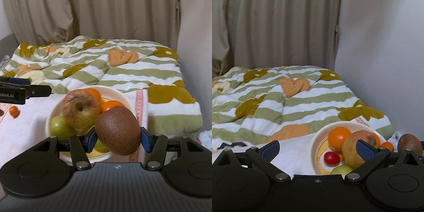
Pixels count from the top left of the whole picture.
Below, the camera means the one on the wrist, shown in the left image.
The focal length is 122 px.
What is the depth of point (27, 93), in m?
0.140
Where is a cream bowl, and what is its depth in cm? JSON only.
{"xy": [123, 97], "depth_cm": 28.3}
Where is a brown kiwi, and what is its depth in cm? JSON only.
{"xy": [117, 129], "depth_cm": 11.5}
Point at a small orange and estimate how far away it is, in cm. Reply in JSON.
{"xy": [14, 111], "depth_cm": 28.7}
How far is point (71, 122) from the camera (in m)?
0.199
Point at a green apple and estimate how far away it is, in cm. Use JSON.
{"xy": [57, 125], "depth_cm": 21.5}
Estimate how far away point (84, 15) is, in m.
1.045
